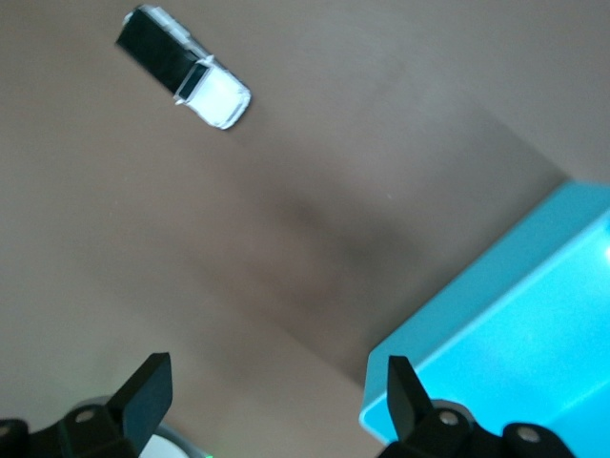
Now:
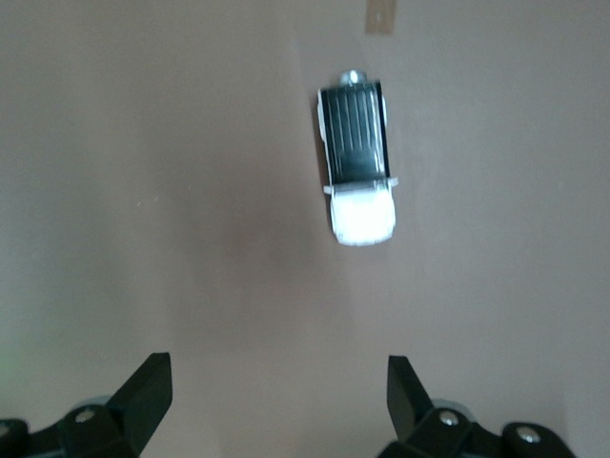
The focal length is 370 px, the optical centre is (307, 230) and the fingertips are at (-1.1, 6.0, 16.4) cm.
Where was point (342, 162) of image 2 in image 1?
[168, 73]
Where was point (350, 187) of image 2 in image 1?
[188, 87]
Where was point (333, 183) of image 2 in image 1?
[176, 91]
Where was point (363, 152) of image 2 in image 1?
[175, 57]
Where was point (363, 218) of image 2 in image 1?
[219, 99]
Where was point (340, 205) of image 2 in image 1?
[197, 104]
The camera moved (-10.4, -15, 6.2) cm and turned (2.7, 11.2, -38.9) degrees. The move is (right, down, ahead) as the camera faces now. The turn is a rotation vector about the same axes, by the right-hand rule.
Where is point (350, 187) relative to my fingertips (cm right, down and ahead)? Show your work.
Match in image 1: (188, 87)
Lens distortion: small
Without the rotation = (188, 87) rotated by (-2.7, -11.2, 38.9) degrees = (231, 30)
Parallax in y = 30 - 187 = -157 px
Pixels from centre = 30 - 230 = -200 px
Depth = (focal length × move down - pixels from centre × move ahead) / parallax = (370 × (-15) - (-200) × 6.2) / (-157) = (-5550 - (-1240)) / (-157) = -4310 / (-157) = 27.5 cm
Right of the camera = (x - centre x) × depth / focal length = (350 - 307) × 27.5 / 370 = 3.2 cm
Down from the camera = (y - centre y) × depth / focal length = (187 - 230) × 27.5 / 370 = -3.2 cm
Offset = (right, down, depth) - fingertips = (3.2, -3.2, 27.5) - (-1.1, 6.0, 16.4) = (4.3, -9.2, 11.1) cm
Between the fingers? no
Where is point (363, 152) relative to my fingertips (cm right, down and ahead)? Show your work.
Match in image 1: (175, 57)
Lens distortion: small
Without the rotation = (175, 57) rotated by (-2.7, -11.2, 38.9) degrees = (240, -1)
Parallax in y = -1 - 152 = -153 px
Pixels from centre = -1 - 230 = -231 px
Depth = (focal length × move down - pixels from centre × move ahead) / parallax = (370 × (-15) - (-231) × 6.2) / (-153) = (-5550 - (-1432.2)) / (-153) = -4117.8 / (-153) = 26.9 cm
Right of the camera = (x - centre x) × depth / focal length = (363 - 307) × 26.9 / 370 = 4.1 cm
Down from the camera = (y - centre y) × depth / focal length = (152 - 230) × 26.9 / 370 = -5.7 cm
Offset = (right, down, depth) - fingertips = (4.1, -5.7, 26.9) - (-1.1, 6.0, 16.4) = (5.2, -11.7, 10.5) cm
Between the fingers? no
